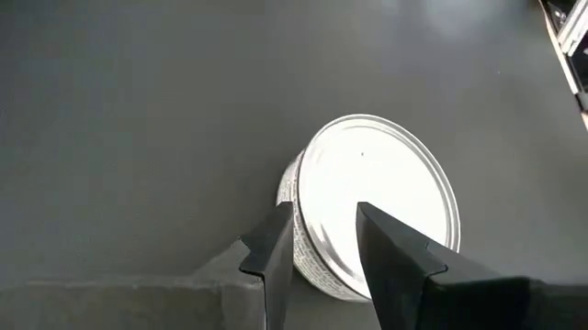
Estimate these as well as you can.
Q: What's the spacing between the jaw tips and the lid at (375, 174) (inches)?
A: 1.7
